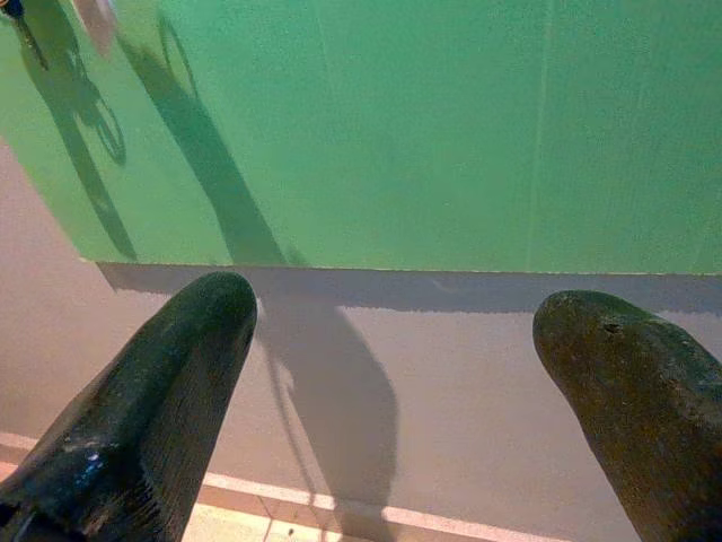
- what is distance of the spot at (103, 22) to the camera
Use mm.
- The depth of the spot at (103, 22) is 282 mm.
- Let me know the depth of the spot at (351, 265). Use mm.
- The spot at (351, 265) lies at roughly 358 mm from the camera.
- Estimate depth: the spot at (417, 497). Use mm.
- Along the camera's viewing axis, the spot at (417, 497) is 639 mm out.
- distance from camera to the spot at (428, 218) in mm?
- Looking through the camera, the spot at (428, 218) is about 314 mm away.
